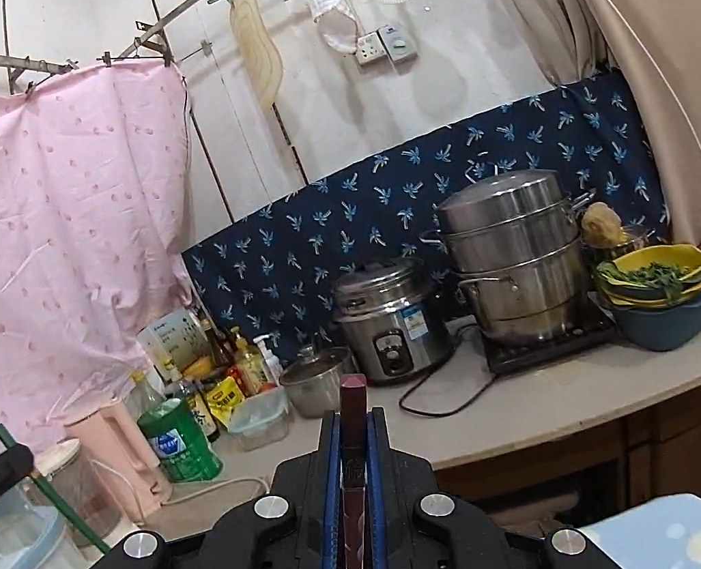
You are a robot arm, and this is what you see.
What is the depth value of the point at (551, 79)? Report lengths in cm.

I'd estimate 105.6cm.

Which one is farther, camera-wise: the point at (545, 88) or the point at (653, 449)?

The point at (545, 88) is the farther one.

In this image, is the point at (379, 155) over 60cm away from the camera? Reply YES or NO.

YES

Along the viewing direction, how far away is the point at (205, 19)? Report lengths in cm.

I'd estimate 121.3cm.

Camera-wise, the point at (408, 77) or the point at (252, 404), which is closer?

That's the point at (252, 404).

Work out how far the point at (205, 19) is from the point at (653, 449). Report lengths in cm.

Close to 179.1cm.

